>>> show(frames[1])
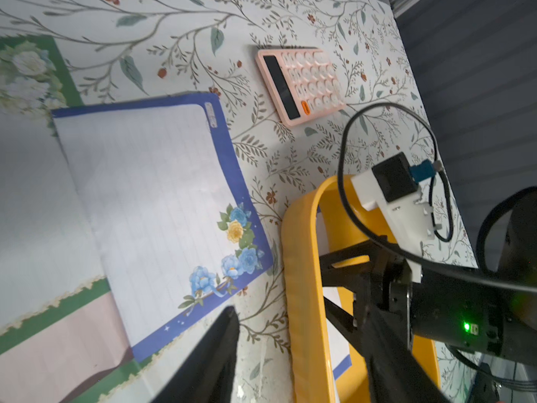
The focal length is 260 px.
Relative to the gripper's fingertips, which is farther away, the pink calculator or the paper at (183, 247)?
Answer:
The pink calculator.
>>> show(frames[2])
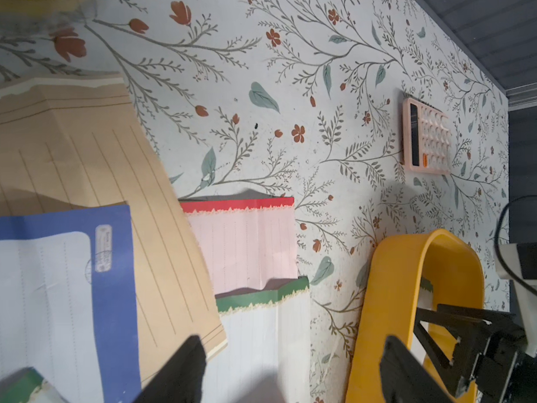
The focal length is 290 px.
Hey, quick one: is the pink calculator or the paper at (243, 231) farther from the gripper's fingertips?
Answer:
The pink calculator.
